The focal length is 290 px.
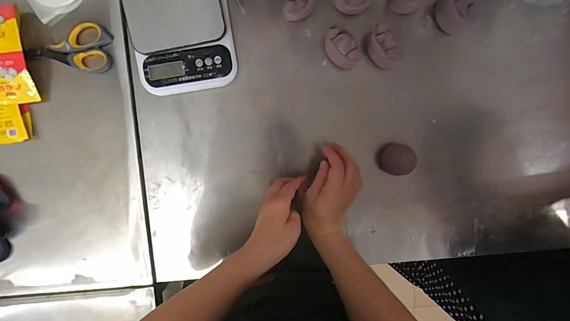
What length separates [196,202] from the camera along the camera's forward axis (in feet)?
1.581

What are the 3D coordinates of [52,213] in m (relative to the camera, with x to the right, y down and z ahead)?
(-0.385, 0.088, 0.477)

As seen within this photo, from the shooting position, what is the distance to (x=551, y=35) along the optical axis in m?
0.448

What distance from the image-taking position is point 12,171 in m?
0.470

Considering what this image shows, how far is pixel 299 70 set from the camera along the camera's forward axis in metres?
0.463

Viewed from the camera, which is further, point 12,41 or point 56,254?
point 56,254

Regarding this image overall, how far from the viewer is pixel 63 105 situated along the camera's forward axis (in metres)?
0.457

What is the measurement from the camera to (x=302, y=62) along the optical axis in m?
0.463

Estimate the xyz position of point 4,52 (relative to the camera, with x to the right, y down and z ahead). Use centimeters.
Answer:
(-40.4, -15.5, 41.4)

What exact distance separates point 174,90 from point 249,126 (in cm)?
12.7

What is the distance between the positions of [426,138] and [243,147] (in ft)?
0.986

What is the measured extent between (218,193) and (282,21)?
0.963ft

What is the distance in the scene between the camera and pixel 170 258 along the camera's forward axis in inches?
19.28

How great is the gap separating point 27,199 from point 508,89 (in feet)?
2.651

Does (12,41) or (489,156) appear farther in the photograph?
(489,156)

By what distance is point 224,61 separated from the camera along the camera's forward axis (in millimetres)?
434

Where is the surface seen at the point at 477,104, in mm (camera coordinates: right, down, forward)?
(317, -93, 474)

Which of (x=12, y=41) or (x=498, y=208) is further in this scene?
(x=498, y=208)

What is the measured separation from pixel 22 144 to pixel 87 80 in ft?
0.496

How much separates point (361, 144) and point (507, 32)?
0.281 meters

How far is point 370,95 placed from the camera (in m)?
0.472
